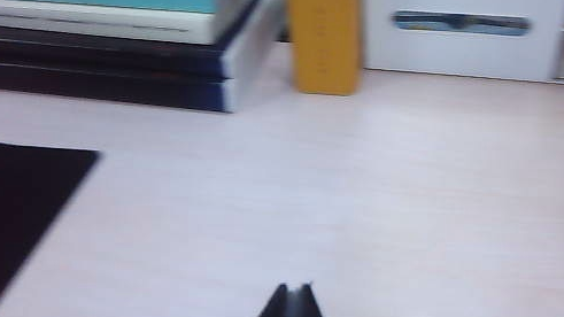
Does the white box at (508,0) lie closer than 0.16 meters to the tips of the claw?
no
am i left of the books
no
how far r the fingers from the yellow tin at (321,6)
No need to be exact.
0.35 meters
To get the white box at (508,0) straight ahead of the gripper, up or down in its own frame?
down
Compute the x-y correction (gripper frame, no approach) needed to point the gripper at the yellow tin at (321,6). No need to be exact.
left 0.02 meters, down 0.09 meters
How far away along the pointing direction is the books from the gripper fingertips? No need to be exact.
0.38 meters
